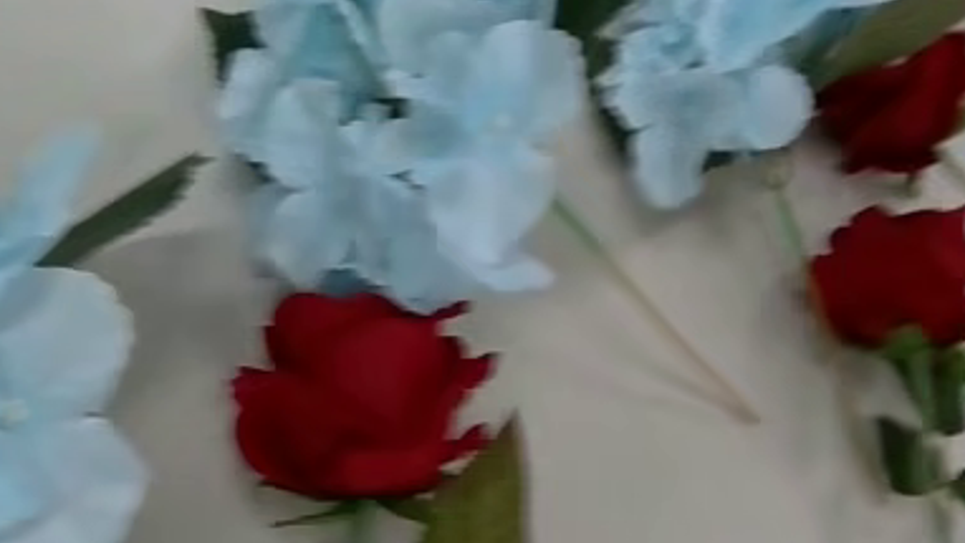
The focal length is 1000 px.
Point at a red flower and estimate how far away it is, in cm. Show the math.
Pixel: (359, 397)
Opposite edges: (233, 397), (468, 397)
Size in pixels = 468 - 233 = 235 px
True size: about 7.0 cm
Distance from the camera = focal length * true size / size in pixels = 1000 * 7.0 / 235 = 29.8 cm
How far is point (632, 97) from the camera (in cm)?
39.4
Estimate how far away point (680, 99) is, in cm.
38.9
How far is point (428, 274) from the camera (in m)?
0.29
